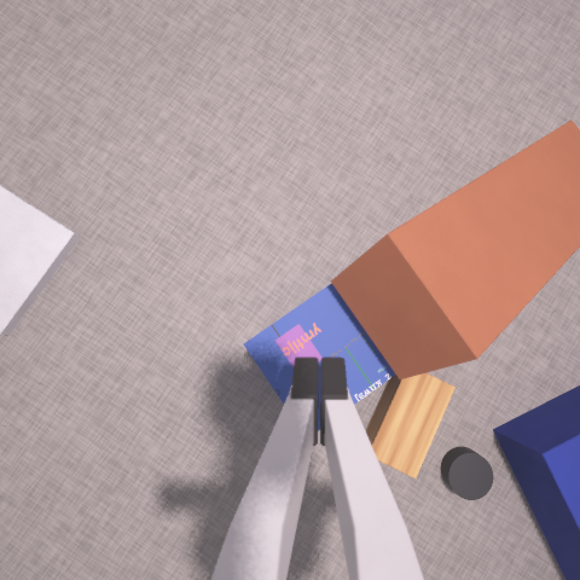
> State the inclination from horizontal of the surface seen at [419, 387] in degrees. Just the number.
0
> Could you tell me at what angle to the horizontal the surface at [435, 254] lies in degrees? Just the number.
27
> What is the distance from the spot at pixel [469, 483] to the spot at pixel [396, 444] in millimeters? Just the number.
57
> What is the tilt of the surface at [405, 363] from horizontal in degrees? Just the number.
63
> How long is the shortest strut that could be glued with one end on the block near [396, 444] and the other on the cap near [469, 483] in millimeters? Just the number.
22
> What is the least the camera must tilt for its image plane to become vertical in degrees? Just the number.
84
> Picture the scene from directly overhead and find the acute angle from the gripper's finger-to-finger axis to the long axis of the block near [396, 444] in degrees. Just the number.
65
